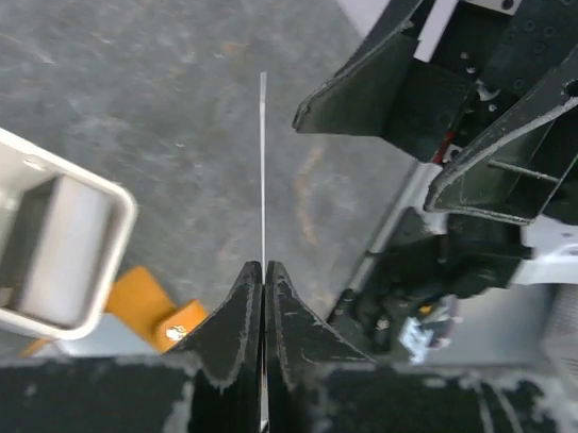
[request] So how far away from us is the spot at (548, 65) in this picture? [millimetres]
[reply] 223
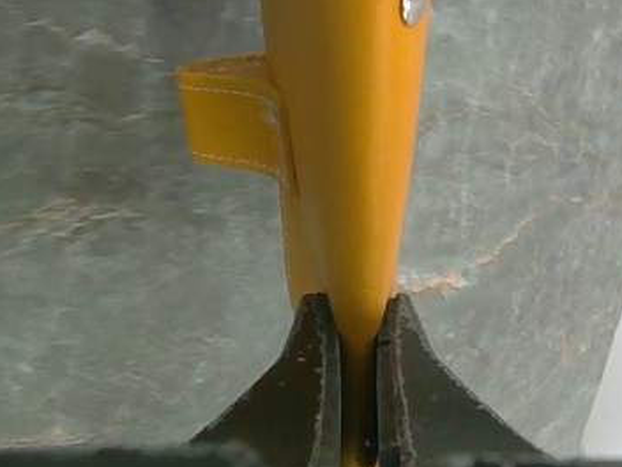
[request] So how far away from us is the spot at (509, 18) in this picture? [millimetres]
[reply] 297
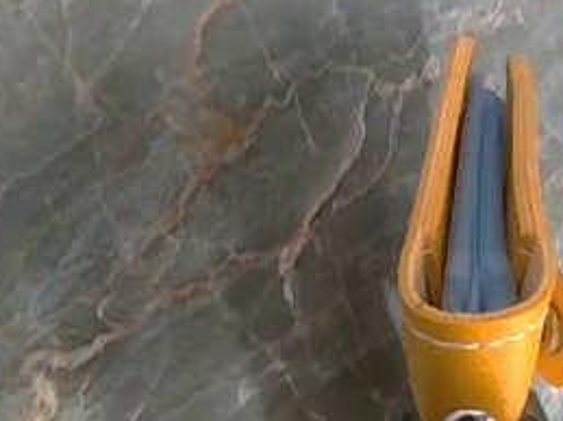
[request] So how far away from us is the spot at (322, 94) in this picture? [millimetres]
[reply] 176
